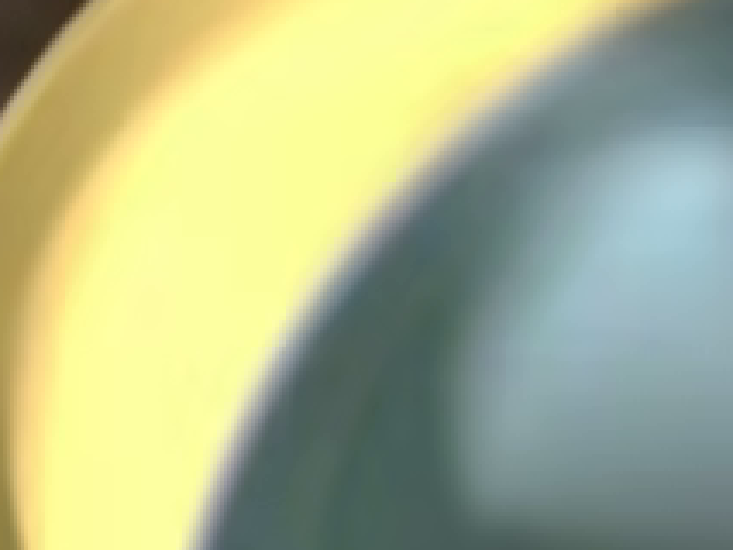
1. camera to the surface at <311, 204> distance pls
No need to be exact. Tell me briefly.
About 0.16 m.
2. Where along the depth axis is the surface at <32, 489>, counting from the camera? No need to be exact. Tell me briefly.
It's roughly 0.15 m from the lens.
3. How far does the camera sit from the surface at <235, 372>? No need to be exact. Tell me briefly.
Looks like 0.15 m.
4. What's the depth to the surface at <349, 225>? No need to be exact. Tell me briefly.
Approximately 0.16 m.
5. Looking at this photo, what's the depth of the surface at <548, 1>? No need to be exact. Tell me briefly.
The depth is 0.16 m.
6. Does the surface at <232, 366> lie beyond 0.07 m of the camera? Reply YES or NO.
YES
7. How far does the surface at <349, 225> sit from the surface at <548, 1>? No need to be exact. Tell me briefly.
Around 0.04 m.
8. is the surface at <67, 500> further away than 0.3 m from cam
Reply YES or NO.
NO
